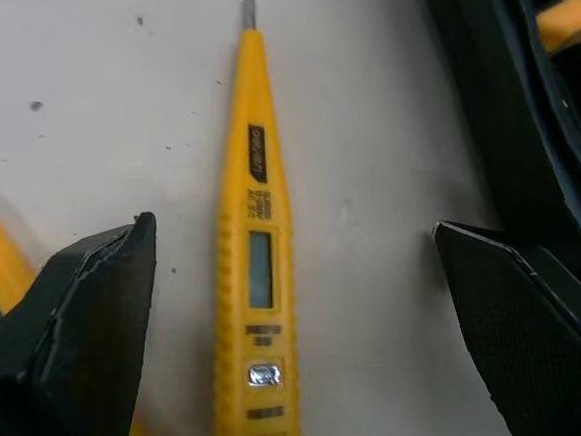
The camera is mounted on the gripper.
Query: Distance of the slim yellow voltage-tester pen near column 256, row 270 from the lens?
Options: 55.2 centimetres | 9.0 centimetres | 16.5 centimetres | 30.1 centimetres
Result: 9.0 centimetres
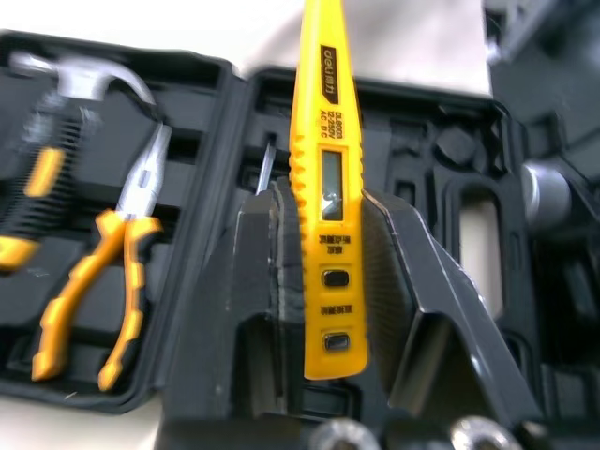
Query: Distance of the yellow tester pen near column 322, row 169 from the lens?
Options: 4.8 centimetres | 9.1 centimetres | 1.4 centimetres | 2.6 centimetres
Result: 9.1 centimetres
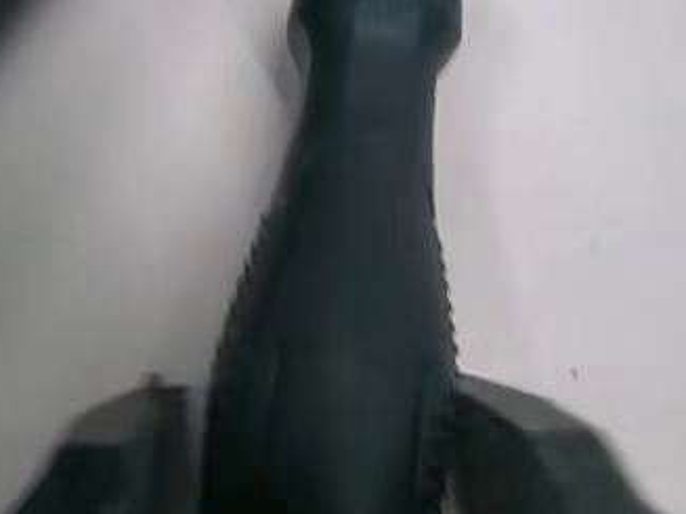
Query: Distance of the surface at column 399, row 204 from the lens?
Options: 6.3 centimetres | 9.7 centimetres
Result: 9.7 centimetres
